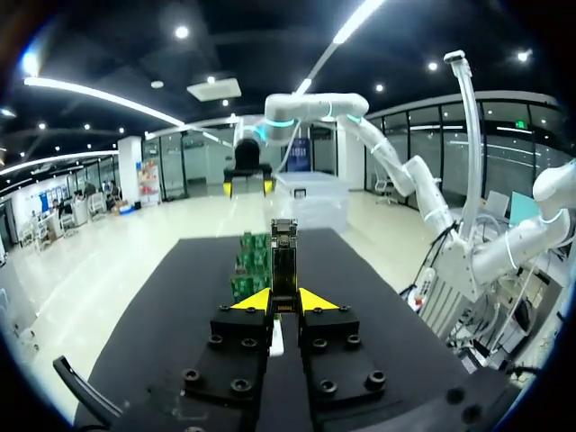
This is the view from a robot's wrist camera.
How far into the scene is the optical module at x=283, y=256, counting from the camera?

It's 0.1 m away.

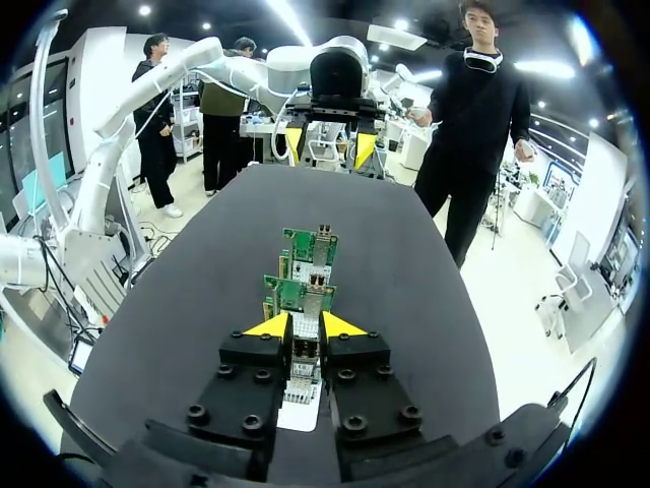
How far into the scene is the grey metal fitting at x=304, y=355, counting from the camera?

It's 0.1 m away.

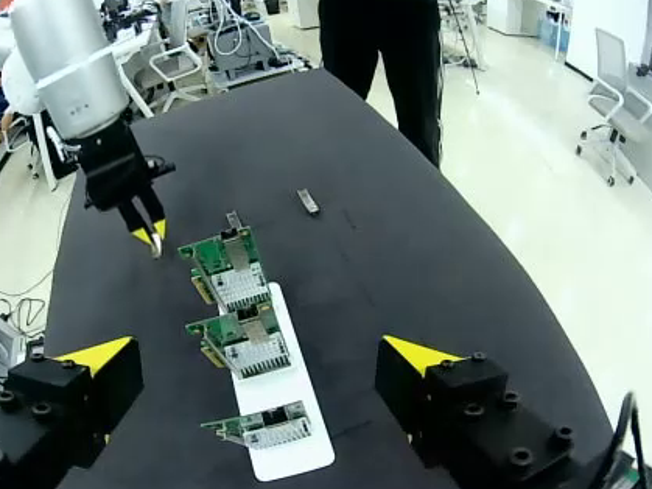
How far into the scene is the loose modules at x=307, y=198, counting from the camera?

It's 0.5 m away.

